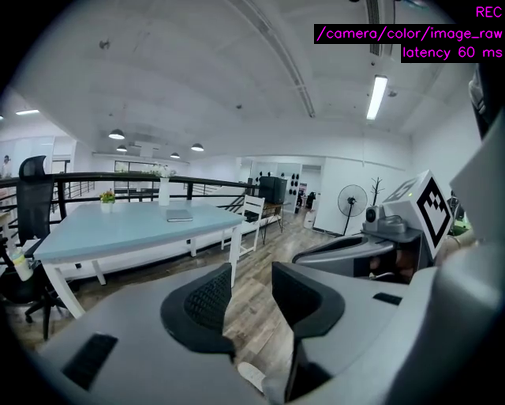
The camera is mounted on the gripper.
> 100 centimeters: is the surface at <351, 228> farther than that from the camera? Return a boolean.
true
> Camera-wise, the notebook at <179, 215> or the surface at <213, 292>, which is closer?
the surface at <213, 292>
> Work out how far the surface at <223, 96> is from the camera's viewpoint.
289 centimeters
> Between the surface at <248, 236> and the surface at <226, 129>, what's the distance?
490 centimeters
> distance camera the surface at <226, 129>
491 centimeters
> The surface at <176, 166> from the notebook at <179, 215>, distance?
719 centimeters
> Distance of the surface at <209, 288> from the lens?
7 centimeters
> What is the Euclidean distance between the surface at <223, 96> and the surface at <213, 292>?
444 centimeters
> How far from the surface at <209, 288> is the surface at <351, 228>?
363 centimeters
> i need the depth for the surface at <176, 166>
620 centimeters
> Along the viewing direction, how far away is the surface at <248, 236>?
233 centimeters
